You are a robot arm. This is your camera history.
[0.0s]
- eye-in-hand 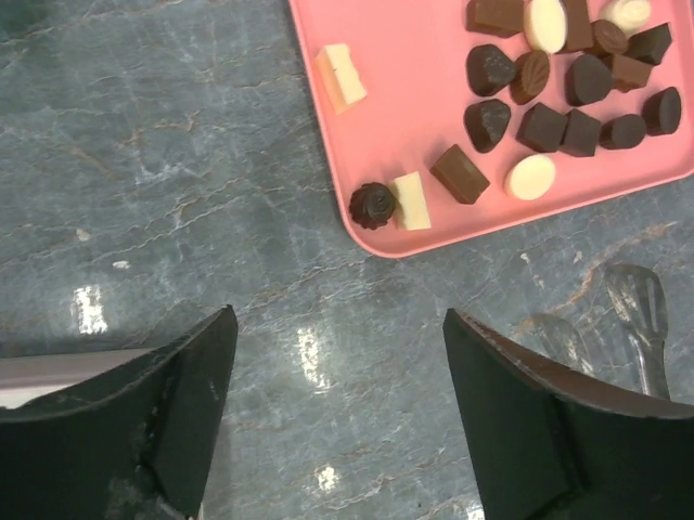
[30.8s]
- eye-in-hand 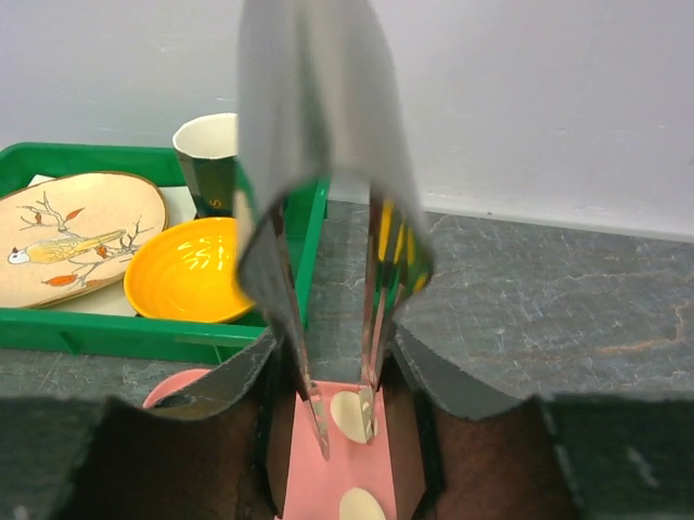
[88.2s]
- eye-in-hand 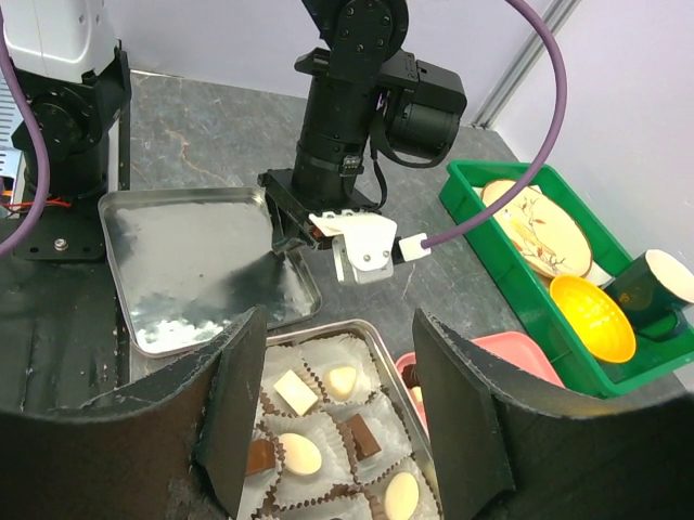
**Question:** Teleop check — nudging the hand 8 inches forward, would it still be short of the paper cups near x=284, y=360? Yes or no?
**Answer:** no

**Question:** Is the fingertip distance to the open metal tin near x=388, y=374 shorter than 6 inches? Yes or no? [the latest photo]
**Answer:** no

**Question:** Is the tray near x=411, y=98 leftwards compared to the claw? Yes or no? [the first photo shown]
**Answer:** no

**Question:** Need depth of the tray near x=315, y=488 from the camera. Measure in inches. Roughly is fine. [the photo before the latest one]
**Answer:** About 11 inches.

